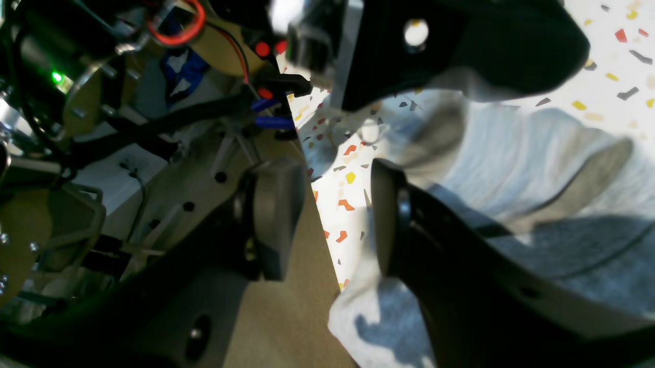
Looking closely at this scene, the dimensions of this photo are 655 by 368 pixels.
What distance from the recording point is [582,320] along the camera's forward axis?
4.5cm

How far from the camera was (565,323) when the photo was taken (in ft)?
0.146

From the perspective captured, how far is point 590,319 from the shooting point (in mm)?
45

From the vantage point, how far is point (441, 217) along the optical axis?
3.05 inches

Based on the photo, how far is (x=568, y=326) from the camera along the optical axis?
0.142ft
